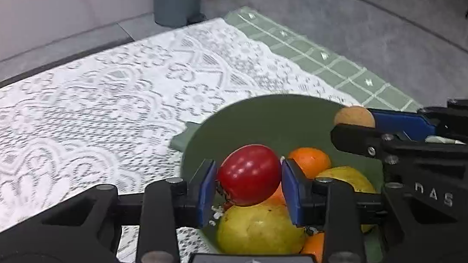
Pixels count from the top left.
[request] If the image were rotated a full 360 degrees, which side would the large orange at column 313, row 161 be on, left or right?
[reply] Right.
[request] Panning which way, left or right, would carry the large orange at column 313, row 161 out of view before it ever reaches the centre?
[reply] Left.
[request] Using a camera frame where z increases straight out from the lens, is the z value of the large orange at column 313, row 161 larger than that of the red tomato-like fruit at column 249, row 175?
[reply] Yes.
